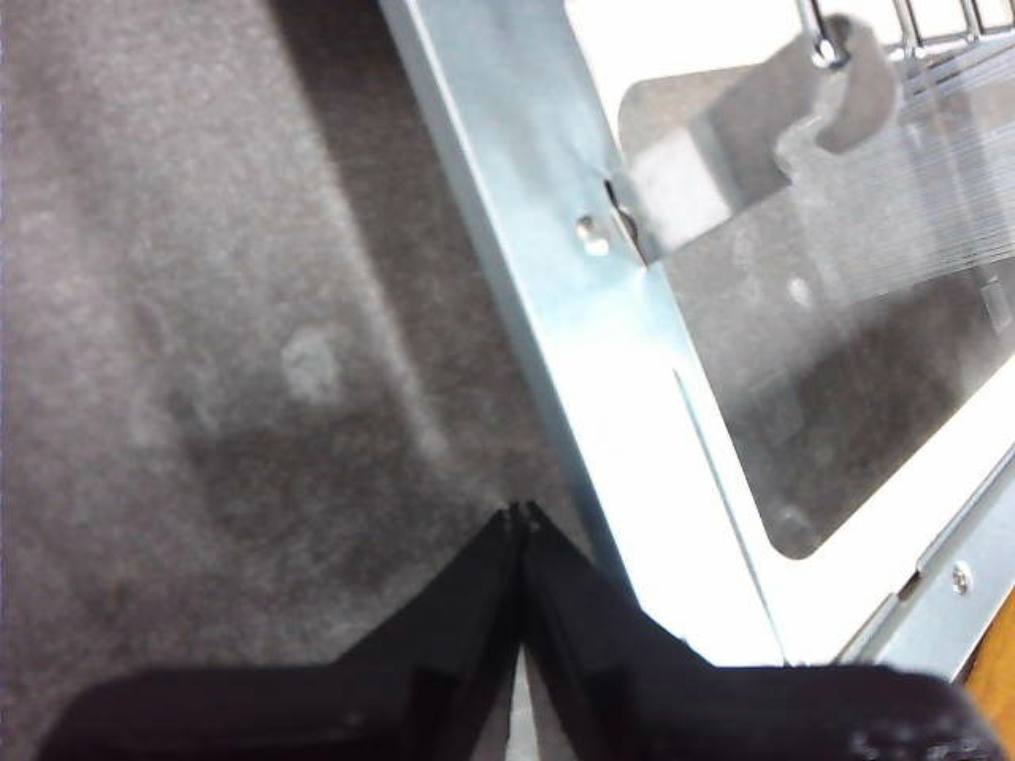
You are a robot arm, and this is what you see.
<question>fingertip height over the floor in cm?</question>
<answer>2.3</answer>
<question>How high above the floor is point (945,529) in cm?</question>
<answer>4.6</answer>
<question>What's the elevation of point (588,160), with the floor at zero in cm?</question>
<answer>5.3</answer>
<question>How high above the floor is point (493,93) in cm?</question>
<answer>5.3</answer>
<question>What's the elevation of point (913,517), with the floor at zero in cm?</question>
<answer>4.6</answer>
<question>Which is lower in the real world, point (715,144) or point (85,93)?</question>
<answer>point (85,93)</answer>
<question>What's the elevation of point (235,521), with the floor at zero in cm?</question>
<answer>0.0</answer>
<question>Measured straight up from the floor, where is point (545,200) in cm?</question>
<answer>5.3</answer>
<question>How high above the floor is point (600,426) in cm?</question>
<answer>5.1</answer>
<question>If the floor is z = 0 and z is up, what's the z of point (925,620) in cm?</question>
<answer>4.9</answer>
